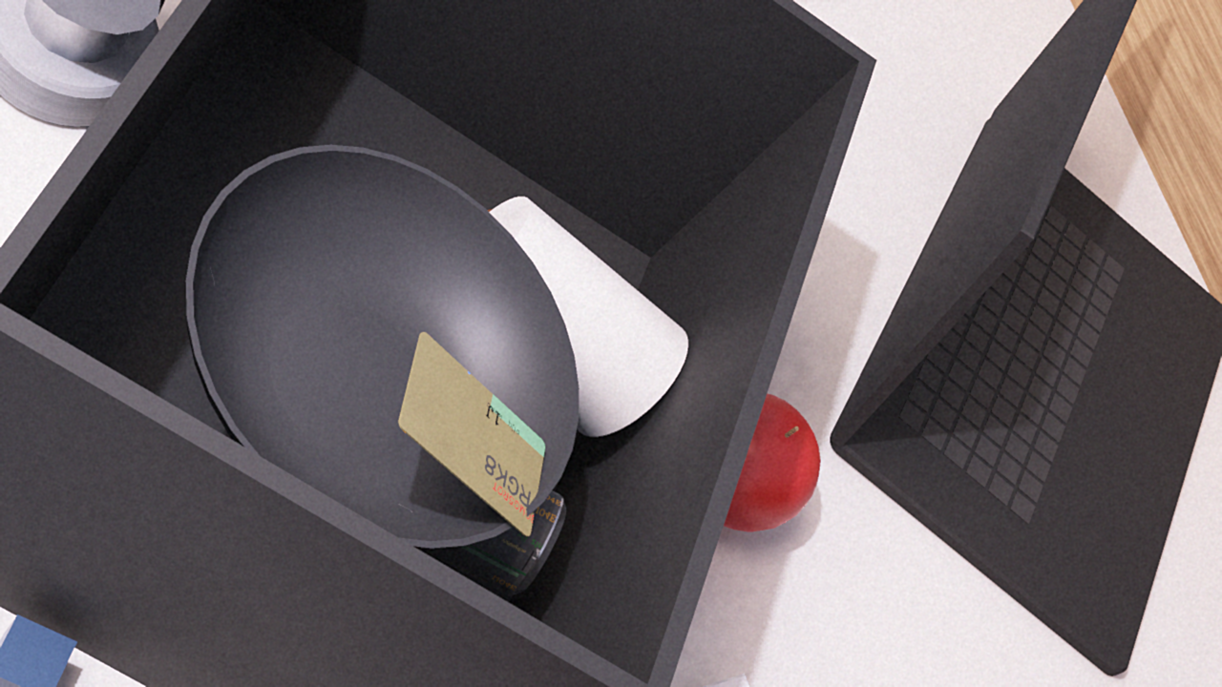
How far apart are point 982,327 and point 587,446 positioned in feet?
1.159

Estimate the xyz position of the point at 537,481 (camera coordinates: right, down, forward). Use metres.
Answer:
(-0.033, 0.061, 0.779)

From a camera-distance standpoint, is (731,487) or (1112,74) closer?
(731,487)

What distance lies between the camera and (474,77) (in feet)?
3.320

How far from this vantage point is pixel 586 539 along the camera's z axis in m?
0.865

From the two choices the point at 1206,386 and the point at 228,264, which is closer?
the point at 228,264

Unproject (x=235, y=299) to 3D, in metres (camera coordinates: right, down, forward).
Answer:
(-0.163, -0.019, 0.766)

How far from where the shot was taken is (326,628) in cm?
71.2

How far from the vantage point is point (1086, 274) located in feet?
4.164

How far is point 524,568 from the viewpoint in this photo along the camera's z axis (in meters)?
0.808

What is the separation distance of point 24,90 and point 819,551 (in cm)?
51.5

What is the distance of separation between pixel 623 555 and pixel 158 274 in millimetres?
294

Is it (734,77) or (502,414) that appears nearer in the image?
(502,414)

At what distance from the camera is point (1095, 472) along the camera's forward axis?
1.181m

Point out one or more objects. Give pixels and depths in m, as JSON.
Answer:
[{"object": "laptop", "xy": [1042, 368], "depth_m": 1.200}, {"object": "bowl", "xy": [347, 320], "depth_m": 0.806}]

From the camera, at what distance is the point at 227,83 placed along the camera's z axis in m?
0.983

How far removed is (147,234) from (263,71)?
13.6 centimetres

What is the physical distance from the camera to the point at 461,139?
1049 mm
